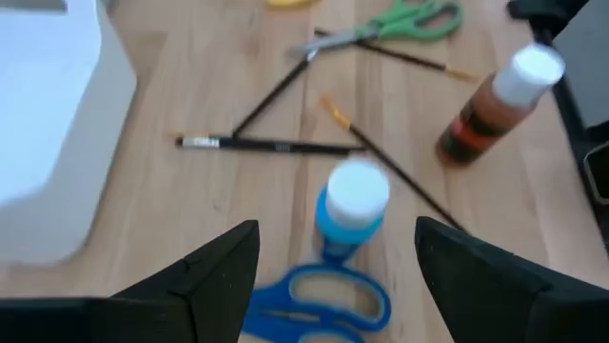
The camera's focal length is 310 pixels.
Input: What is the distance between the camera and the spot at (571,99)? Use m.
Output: 0.281
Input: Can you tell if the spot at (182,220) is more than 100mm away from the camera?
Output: yes
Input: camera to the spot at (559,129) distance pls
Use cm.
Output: 26.7
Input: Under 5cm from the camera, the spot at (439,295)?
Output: no
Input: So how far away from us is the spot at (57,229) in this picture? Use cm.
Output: 18.9
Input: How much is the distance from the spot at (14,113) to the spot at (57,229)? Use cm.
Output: 13.8
